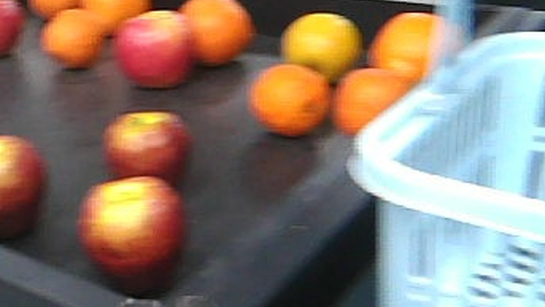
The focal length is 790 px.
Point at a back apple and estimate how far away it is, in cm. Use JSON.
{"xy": [146, 145], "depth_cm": 65.4}
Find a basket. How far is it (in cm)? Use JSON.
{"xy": [523, 236], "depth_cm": 36.9}
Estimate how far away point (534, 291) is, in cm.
39.0
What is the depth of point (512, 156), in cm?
61.4
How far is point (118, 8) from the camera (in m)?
1.140
